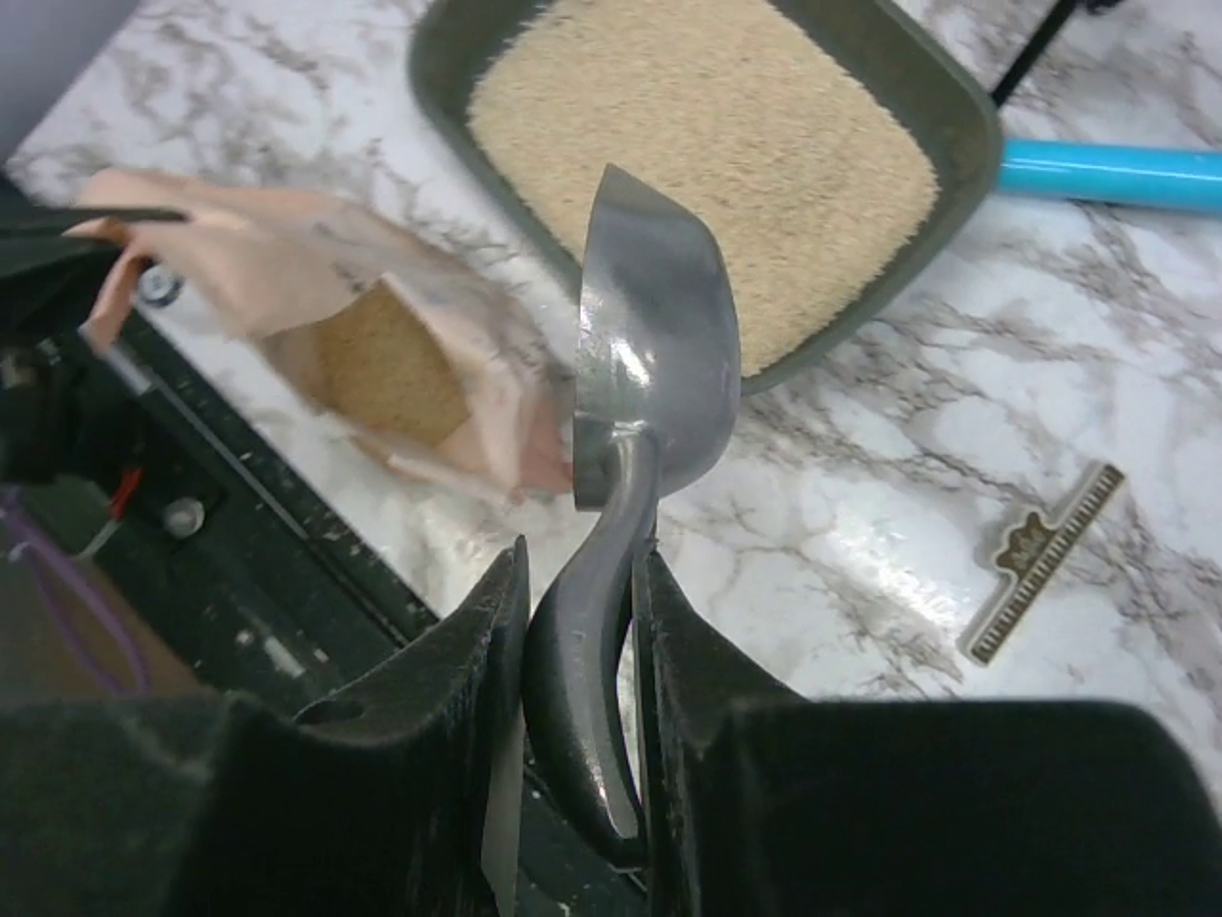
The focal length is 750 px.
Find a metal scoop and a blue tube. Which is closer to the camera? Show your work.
Metal scoop: pixel (659, 367), depth ≈ 17.1 cm
Blue tube: pixel (1173, 180), depth ≈ 45.0 cm
Comparison: 17.1 < 45.0
Answer: metal scoop
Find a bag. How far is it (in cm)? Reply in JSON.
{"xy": [409, 352], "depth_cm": 48.6}
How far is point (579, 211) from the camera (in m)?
0.526
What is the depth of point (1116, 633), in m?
0.456
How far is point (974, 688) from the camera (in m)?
0.465
